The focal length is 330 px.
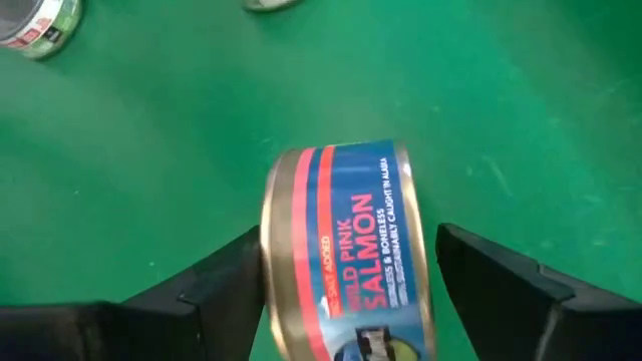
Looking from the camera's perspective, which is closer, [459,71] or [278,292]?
[278,292]

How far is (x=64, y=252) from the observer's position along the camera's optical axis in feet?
0.788

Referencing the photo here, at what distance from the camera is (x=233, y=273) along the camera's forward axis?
7.3cm

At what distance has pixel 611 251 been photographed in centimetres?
12.9

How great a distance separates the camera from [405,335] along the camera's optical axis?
8.7 centimetres

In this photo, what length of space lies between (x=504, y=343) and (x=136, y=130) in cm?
26.2

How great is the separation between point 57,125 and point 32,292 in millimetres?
140

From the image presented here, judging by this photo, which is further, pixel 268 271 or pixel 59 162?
pixel 59 162

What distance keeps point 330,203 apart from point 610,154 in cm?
12.9

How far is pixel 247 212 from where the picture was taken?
193 mm

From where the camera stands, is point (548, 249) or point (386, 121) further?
point (386, 121)

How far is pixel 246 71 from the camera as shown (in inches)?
8.64

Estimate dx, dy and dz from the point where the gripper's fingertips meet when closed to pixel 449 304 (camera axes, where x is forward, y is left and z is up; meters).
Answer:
(0.036, -0.046, -0.037)

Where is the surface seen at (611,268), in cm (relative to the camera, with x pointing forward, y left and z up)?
(12.8, -11.5, -3.4)

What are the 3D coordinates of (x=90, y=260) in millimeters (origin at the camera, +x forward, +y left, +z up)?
(229, 166, -56)

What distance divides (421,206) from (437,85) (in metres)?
0.065

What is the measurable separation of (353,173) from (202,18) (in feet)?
0.727

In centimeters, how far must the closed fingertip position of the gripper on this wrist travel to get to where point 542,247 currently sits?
8.8

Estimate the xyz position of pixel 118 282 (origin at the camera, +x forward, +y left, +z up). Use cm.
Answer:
(21.5, 13.7, -6.7)

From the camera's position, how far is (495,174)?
151 millimetres

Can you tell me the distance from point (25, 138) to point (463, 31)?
0.374 metres

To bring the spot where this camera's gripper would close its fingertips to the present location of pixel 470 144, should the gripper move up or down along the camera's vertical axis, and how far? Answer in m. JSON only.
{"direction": "up", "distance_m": 0.037}

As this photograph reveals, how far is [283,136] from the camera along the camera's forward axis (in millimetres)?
196

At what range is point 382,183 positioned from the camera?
96 mm

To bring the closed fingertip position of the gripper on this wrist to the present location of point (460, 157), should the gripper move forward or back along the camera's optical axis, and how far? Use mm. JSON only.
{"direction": "forward", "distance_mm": 49}

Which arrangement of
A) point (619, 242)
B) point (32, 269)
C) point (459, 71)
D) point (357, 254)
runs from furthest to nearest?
point (32, 269)
point (459, 71)
point (619, 242)
point (357, 254)

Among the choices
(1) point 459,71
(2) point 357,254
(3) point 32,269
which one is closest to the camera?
(2) point 357,254
